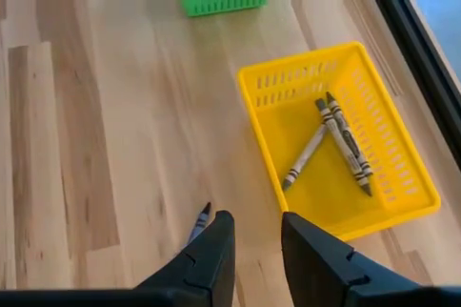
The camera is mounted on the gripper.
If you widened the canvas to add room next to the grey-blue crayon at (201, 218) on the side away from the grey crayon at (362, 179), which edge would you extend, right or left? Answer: left
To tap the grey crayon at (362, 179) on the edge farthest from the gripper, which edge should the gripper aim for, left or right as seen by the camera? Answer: right
